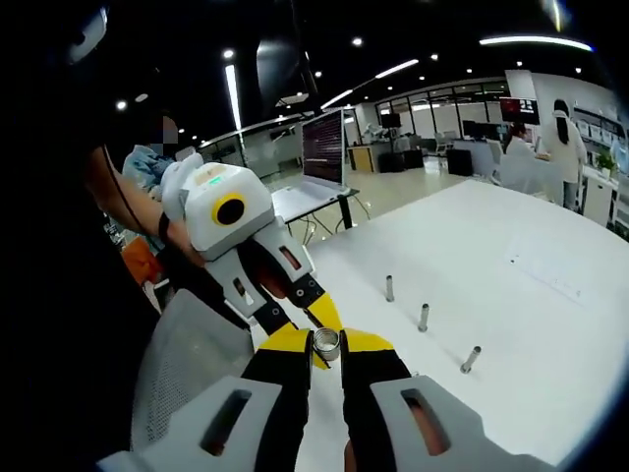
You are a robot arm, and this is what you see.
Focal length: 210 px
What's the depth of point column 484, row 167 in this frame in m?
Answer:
3.050
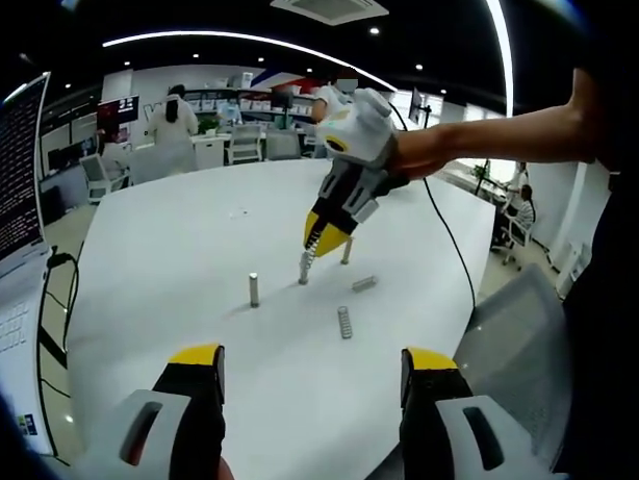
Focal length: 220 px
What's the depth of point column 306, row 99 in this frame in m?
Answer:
5.284
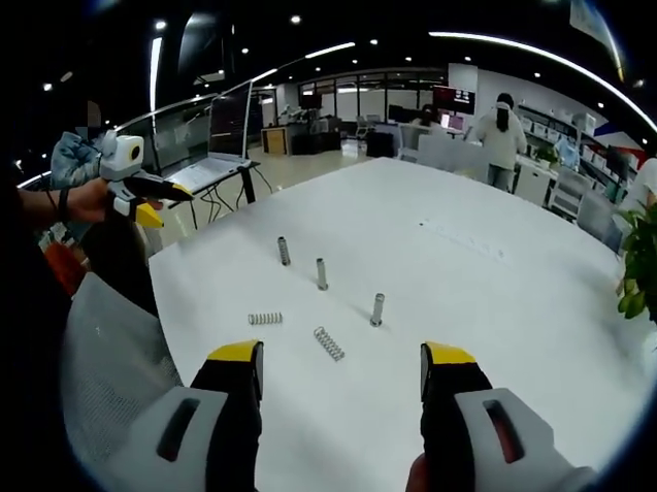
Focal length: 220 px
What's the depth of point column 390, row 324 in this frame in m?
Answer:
0.288
